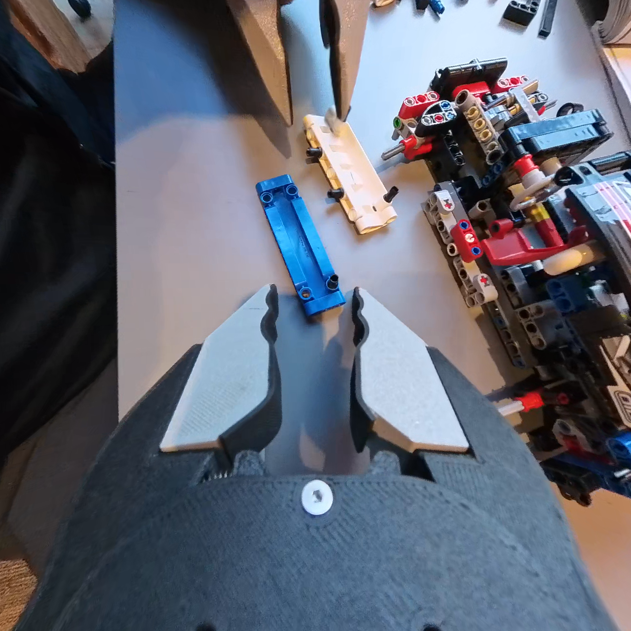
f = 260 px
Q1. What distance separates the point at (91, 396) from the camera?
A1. 18.7 centimeters.

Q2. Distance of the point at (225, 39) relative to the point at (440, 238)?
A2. 21.5 centimeters.

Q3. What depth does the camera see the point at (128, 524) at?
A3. 4.9 centimeters.

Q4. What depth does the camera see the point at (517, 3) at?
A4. 21.2 centimeters.

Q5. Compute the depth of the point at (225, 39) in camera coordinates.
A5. 19.6 centimeters.

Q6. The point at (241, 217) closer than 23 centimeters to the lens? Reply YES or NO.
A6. YES.

